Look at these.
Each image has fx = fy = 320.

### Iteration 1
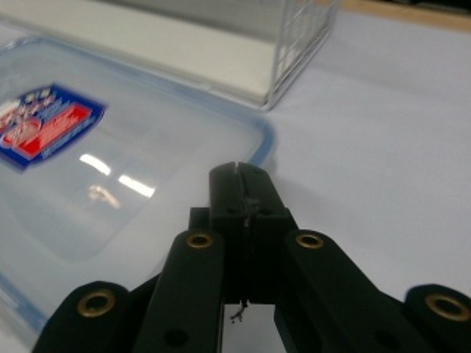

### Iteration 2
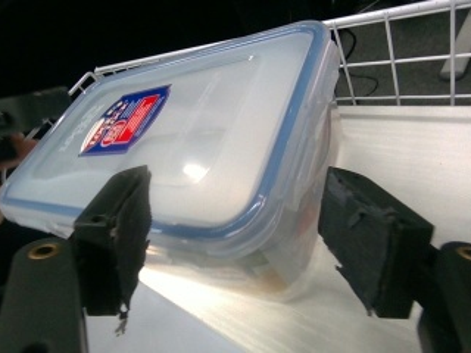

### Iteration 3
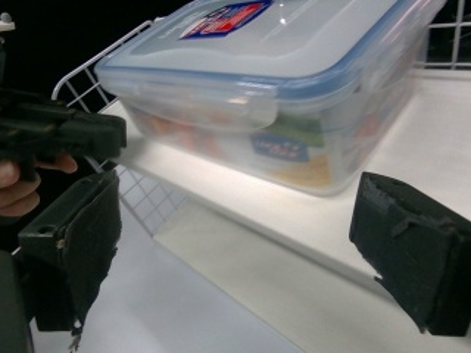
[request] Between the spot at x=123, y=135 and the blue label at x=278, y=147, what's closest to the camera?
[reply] blue label at x=278, y=147
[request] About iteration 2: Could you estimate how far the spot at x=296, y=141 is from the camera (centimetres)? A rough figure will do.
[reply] 13
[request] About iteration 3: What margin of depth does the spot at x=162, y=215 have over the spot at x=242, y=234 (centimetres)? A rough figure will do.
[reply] 8
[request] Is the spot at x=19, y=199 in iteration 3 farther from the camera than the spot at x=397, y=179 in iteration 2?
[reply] yep
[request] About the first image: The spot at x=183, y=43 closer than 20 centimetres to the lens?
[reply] nope
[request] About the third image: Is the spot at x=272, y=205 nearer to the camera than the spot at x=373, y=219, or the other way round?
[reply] spot at x=373, y=219
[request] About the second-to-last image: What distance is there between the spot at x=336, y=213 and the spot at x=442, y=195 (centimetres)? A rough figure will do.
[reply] 9
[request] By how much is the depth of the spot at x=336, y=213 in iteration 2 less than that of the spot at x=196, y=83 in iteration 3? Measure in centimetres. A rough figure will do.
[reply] 7
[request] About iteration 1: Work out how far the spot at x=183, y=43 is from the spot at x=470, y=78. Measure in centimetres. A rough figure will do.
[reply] 26
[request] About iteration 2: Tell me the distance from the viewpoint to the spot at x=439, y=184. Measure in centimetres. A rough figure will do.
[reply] 16
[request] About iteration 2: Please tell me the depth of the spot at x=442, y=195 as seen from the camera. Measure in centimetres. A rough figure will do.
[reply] 15
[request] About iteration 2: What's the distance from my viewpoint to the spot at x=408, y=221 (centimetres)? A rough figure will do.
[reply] 7
